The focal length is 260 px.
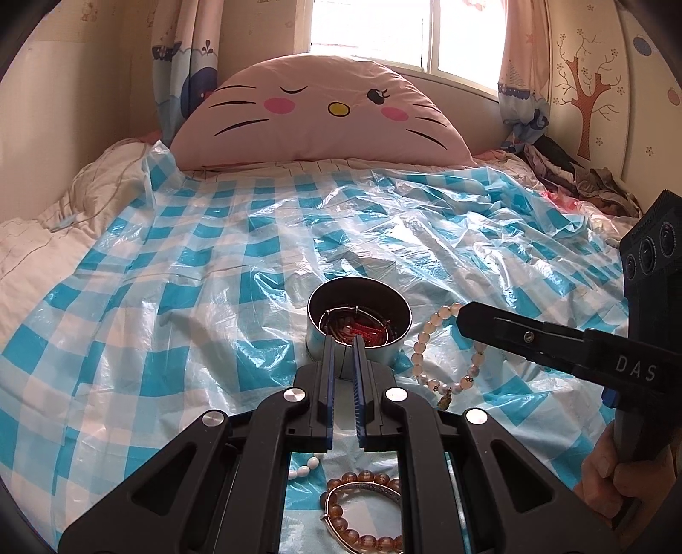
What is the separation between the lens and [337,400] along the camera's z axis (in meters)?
0.207

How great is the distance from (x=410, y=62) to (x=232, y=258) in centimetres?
142.5

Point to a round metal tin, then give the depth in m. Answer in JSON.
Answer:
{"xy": [359, 317], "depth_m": 0.271}

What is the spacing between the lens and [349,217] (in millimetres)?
523

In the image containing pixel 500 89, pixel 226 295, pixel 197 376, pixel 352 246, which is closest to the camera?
pixel 197 376

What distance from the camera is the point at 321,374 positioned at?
0.303 feet

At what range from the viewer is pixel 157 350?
0.222m

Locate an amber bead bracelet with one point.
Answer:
[362,515]

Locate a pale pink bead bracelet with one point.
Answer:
(426, 340)

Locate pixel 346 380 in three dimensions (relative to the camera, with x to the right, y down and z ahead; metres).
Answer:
(0.007, 0.093, 0.225)

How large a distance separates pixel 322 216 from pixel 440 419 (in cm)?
48.9

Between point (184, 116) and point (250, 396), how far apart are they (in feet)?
3.077

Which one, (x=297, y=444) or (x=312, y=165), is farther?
(x=312, y=165)

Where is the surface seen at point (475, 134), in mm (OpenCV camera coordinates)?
(711, -749, 1089)

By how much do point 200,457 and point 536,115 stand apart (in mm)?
1680

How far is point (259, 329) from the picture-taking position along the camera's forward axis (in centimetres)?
25.6

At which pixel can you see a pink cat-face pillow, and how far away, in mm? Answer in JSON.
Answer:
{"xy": [318, 115], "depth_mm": 742}

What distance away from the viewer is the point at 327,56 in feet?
2.342

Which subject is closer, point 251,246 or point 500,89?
point 251,246

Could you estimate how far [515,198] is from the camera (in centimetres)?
60.0

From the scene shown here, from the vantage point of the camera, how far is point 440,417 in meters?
0.072
